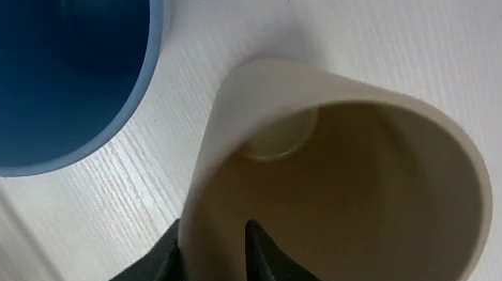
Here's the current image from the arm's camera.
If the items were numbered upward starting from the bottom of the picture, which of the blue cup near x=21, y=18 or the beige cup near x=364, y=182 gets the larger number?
The blue cup.
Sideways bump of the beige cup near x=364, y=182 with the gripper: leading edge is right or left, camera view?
Right.
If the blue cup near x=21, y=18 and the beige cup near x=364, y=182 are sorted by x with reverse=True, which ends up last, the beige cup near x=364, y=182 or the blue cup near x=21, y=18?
The blue cup.
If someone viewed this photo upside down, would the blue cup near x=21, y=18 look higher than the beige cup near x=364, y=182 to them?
No.
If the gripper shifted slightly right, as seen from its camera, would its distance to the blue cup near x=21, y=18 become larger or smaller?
Larger.
